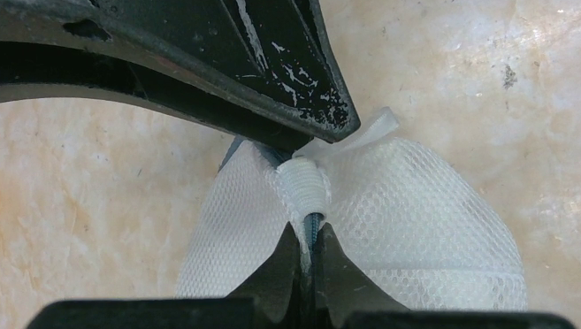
Camera-to-point at (382, 250) range (centimetres)? Number only.

18

Compute the depth of the ribbed white cap at pixel (301, 182) in camera coordinates. [centimetres] Number only.

13

What's the depth of the point at (57, 54) in this frame (centimetres)? Number only.

12

Does the point at (376, 146) or the point at (240, 35) sit farther from the camera?

point at (376, 146)

How far off is the point at (376, 146) from the ribbed white cap at pixel (301, 182) (centimetres)? Number only.

8

How far is the point at (518, 236) from where the picture was taken (centimetres)? Number only.

19

which of the point at (85, 185) and the point at (463, 60) does the camera see from farther away

point at (85, 185)

how far between the point at (463, 60) and the point at (85, 185)
[centimetres] Number only.

33

